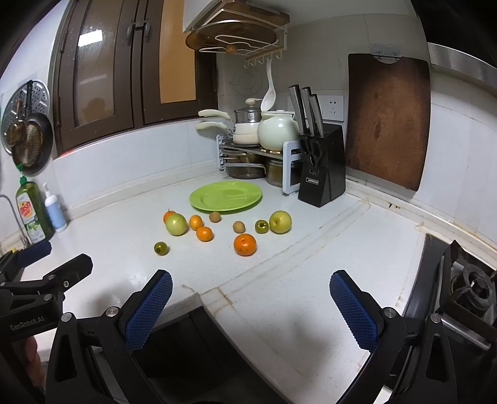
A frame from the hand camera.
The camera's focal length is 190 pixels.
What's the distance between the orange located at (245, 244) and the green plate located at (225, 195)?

I get 30 cm.

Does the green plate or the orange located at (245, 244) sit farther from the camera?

The farther one is the green plate.

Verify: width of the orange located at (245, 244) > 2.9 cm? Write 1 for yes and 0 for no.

1

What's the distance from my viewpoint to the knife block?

About 49 cm from the camera.

